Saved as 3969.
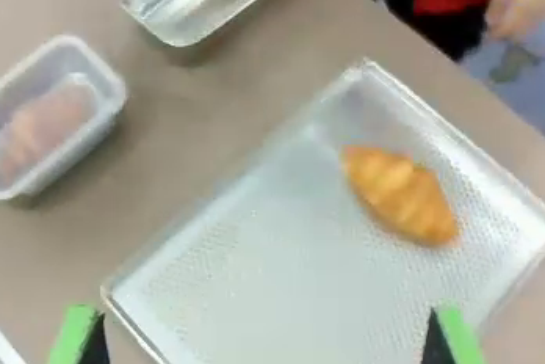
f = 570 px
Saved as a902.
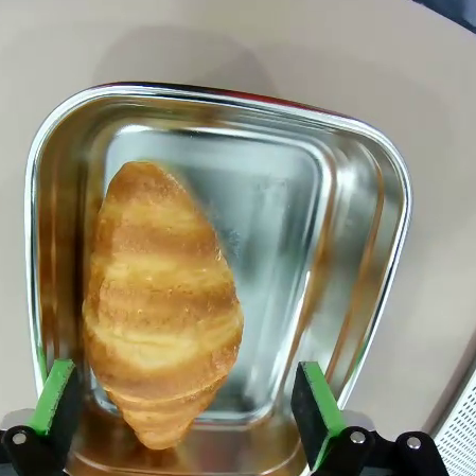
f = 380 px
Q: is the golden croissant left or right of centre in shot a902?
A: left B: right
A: A
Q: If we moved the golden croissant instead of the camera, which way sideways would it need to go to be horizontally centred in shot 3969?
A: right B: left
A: B
